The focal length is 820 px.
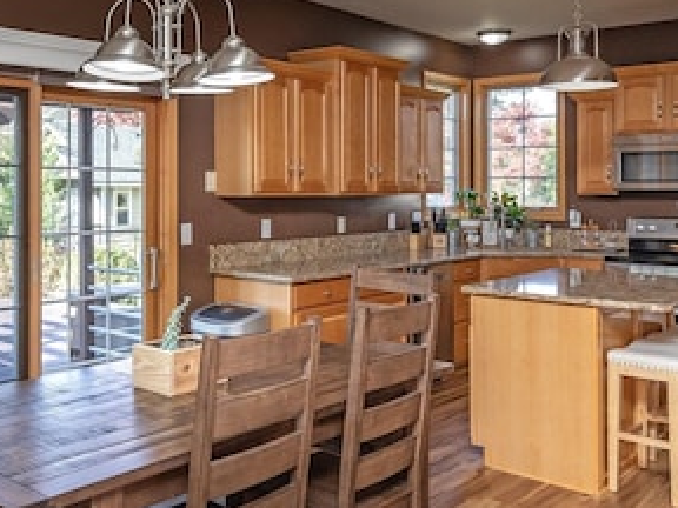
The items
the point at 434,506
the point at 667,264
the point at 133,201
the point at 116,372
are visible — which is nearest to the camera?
the point at 116,372

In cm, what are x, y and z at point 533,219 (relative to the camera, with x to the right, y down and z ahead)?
(161, -28, 738)

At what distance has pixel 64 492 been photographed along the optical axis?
5.49 ft

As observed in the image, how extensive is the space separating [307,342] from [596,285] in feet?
8.91

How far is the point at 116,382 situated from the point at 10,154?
1.70m

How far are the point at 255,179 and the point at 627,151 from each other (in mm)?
3208

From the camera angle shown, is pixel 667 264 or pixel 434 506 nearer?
pixel 434 506

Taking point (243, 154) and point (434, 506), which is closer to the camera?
point (434, 506)

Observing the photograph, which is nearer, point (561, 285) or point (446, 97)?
point (561, 285)

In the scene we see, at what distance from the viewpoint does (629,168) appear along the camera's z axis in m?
6.66

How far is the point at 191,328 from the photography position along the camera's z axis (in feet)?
15.3

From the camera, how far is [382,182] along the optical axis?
5878 millimetres

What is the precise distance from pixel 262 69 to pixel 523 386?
235 centimetres

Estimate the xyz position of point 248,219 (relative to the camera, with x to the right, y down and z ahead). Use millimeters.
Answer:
(-588, -216, 5222)

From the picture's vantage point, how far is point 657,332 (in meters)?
4.67

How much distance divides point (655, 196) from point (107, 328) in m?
4.50

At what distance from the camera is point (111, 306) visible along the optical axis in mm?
4362

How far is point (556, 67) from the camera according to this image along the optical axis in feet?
14.1

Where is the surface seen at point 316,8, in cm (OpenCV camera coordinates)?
(-18, -168, 573)

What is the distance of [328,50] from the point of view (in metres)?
5.32

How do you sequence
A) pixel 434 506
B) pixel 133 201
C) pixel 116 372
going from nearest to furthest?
pixel 116 372 → pixel 434 506 → pixel 133 201

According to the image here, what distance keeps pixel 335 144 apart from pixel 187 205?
1159 mm

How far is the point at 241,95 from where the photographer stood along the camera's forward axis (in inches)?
189
